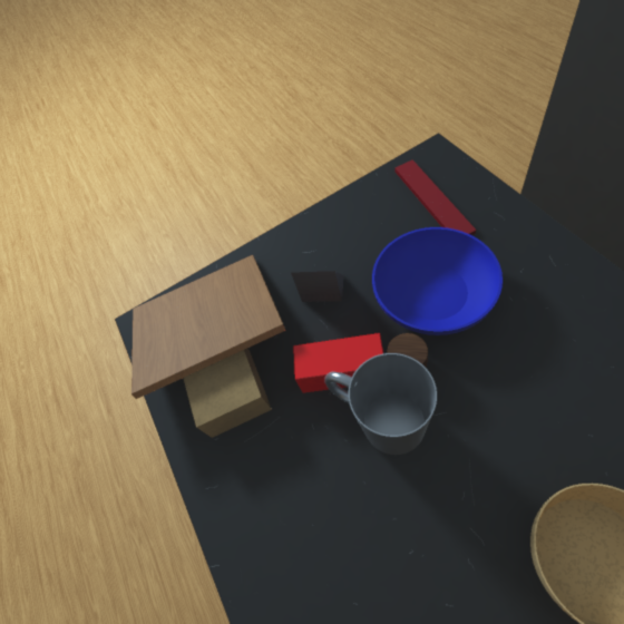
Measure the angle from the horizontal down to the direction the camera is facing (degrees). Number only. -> 58
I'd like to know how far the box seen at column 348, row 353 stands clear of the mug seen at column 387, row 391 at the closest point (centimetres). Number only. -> 0.8
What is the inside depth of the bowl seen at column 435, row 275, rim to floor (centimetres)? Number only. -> 3.3
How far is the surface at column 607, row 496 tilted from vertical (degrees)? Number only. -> 10
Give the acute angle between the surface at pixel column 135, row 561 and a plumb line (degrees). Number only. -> 90
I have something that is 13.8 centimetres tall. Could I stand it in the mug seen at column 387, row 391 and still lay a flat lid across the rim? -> no
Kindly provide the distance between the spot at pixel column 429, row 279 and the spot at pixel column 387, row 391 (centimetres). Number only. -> 15.2
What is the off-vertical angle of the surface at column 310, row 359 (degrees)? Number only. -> 90
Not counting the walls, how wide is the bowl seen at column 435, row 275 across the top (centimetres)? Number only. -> 13.3
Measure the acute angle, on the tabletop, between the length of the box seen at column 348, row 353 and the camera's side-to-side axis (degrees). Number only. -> 4
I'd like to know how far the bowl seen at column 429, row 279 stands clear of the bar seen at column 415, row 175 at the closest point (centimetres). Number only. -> 2.0
